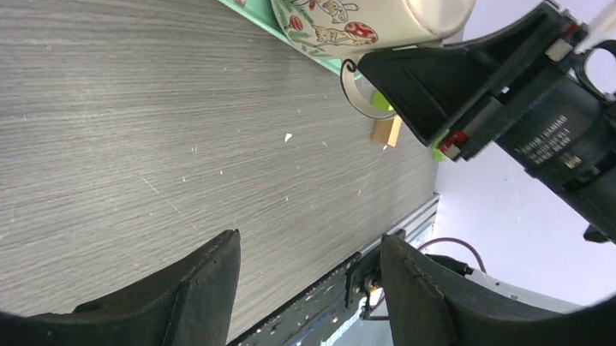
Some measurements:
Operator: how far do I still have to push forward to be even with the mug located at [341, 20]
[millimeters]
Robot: 159
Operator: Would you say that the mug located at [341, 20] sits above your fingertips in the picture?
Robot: yes
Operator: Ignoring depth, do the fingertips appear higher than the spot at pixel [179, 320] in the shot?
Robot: yes
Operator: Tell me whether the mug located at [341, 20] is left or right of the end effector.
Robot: right
